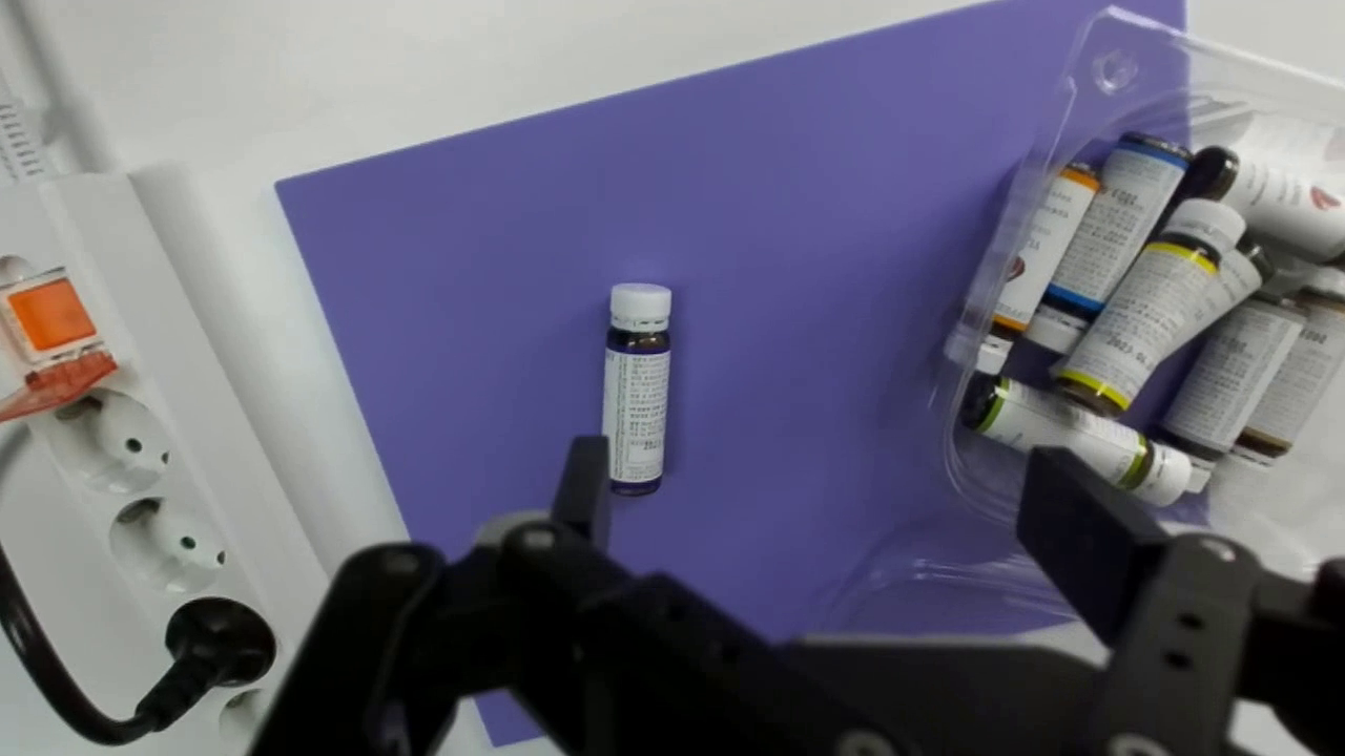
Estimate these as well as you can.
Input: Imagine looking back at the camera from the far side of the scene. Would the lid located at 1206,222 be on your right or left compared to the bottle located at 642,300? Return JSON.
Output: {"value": "left"}
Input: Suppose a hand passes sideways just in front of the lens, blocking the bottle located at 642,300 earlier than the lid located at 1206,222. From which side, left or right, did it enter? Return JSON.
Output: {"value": "left"}
